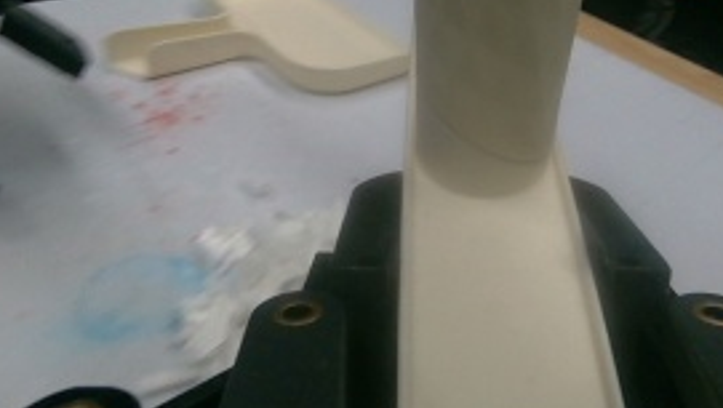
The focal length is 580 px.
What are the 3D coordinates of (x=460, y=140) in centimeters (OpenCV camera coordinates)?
(1.6, -1.0, 9.2)

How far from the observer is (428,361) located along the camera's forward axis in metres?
0.074

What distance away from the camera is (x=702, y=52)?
5.470 feet

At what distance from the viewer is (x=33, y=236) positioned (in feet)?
0.876

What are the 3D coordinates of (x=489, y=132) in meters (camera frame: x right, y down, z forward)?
(0.020, -0.011, 0.089)

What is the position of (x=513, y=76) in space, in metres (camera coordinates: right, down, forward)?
(0.022, -0.018, 0.082)

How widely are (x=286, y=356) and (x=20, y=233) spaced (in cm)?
24.5

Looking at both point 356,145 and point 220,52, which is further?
point 220,52

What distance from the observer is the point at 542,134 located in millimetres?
91

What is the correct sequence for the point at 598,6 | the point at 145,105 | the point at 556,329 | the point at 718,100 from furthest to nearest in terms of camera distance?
the point at 598,6 > the point at 718,100 > the point at 145,105 > the point at 556,329

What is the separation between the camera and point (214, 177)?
303 millimetres

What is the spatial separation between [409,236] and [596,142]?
0.299 metres

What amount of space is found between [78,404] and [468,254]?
0.051 meters

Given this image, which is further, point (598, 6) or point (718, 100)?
point (598, 6)

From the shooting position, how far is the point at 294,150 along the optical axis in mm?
323

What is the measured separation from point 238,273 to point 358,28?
0.253 metres

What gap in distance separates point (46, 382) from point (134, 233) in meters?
0.075

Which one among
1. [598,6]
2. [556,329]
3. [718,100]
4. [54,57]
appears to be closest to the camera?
[556,329]

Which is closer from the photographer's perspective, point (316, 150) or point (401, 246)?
point (401, 246)

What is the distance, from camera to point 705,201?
12.18 inches

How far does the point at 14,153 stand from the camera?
309 mm

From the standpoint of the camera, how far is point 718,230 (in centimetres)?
29.2
